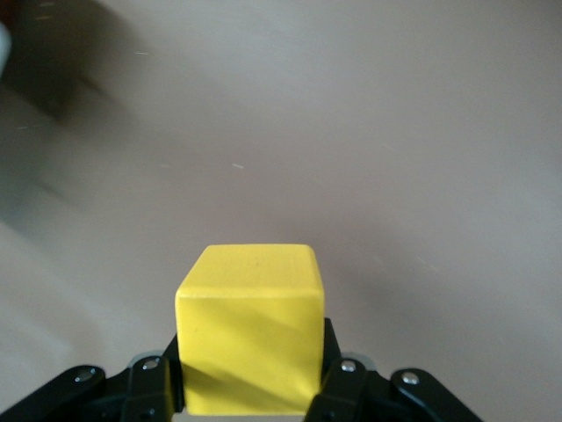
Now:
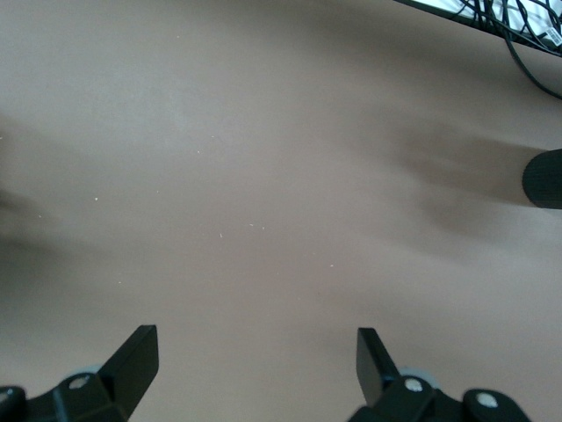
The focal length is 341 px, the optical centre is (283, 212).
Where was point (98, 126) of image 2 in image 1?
[267, 70]
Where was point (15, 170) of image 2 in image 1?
[148, 97]
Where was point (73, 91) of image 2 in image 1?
[247, 12]
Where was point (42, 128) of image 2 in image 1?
[194, 53]
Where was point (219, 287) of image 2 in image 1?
[351, 312]
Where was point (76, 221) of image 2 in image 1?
[205, 183]
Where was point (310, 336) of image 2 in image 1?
hidden
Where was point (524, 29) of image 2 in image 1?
out of view
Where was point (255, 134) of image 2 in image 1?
[473, 143]
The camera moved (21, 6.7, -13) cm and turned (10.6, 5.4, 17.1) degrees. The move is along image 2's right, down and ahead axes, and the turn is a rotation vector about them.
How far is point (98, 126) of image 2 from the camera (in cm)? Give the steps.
In image 1: (267, 70)
Lens distortion: small
With the camera's turn undone = (267, 70) rotated by (-10.6, -5.4, -17.1) degrees = (206, 152)
Disparity in x = 206 − 98 = 108 px
Pixels from centre = 206 − 283 = -77 px
Depth = (focal length × move right − pixels from centre × move ahead) ÷ disparity = (341 × 21 − (-77) × (-13)) ÷ 108 = (7161 − 1001) ÷ 108 = 6160 ÷ 108 = 57.0 cm
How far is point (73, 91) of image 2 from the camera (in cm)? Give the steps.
In image 1: (247, 12)
Lens distortion: small
With the camera's turn undone = (247, 12) rotated by (-10.6, -5.4, -17.1) degrees = (174, 108)
Disparity in x = 174 − 73 = 101 px
Pixels from centre = 174 − 283 = -109 px
Depth = (focal length × move right − pixels from centre × move ahead) ÷ disparity = (341 × 21 − (-109) × (-13)) ÷ 101 = (7161 − 1417) ÷ 101 = 5744 ÷ 101 = 56.9 cm
